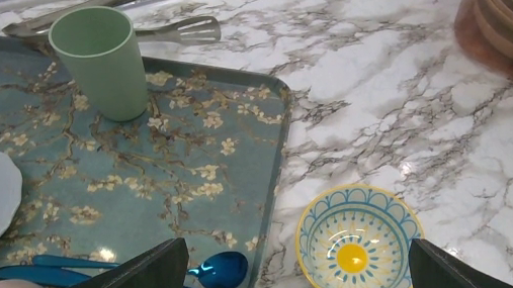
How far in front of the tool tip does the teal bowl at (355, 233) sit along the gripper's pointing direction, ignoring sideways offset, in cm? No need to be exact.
16 centimeters
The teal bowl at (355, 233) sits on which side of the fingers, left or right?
right
